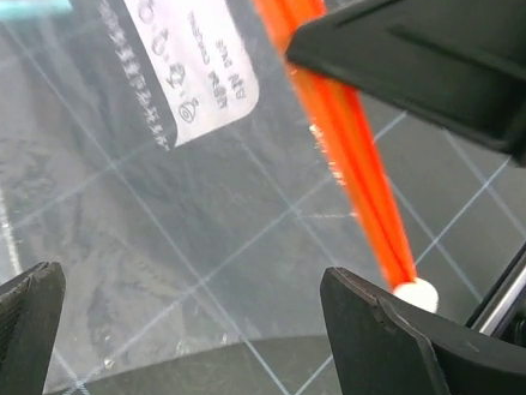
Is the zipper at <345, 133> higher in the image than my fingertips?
Yes
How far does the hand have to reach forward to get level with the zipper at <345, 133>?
6.3 centimeters
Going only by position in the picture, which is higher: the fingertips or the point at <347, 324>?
The fingertips
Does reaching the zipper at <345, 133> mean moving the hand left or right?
Right
